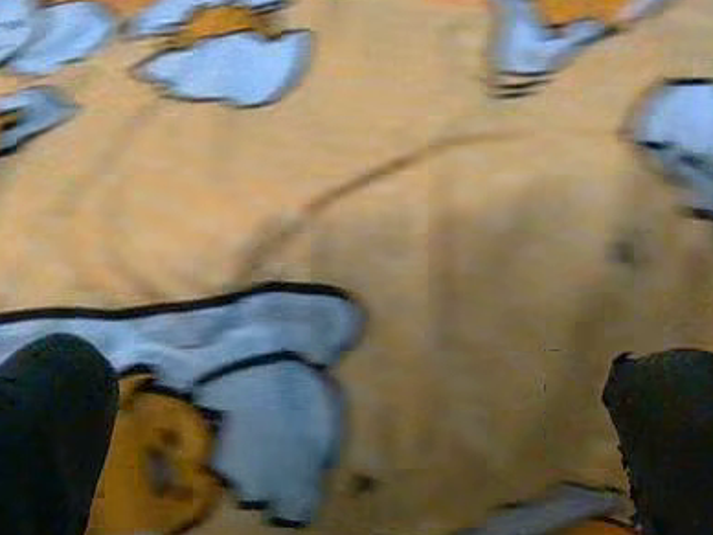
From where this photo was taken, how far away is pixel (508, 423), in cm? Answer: Depth: 43.9 centimeters.
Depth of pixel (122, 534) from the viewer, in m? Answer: The camera is 0.396 meters from pixel (122, 534).
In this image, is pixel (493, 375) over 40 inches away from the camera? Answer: No
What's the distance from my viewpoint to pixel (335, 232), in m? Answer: 0.394 meters, roughly.
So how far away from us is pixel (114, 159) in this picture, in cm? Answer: Roughly 44.6 centimeters.
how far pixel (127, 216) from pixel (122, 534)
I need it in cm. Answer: I'd say 17.6 centimeters.
